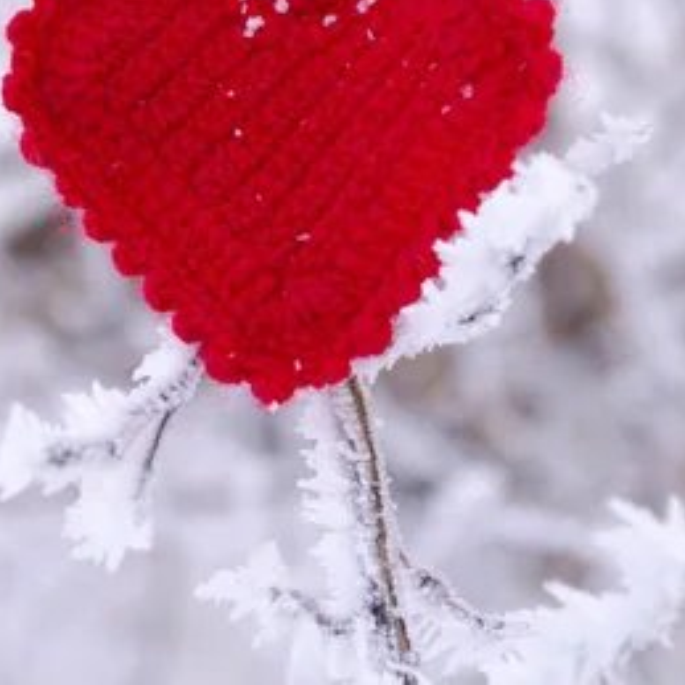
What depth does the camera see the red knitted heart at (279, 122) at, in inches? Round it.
About 13 in from the camera.
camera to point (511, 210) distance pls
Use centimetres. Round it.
The camera is 32 cm from point (511, 210).
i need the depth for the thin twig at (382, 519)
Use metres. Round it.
The thin twig at (382, 519) sits about 0.32 m away.
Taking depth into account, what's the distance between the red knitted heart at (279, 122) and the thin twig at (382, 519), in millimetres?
~62 mm
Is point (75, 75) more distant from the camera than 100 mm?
Yes.
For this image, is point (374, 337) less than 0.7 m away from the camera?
Yes.
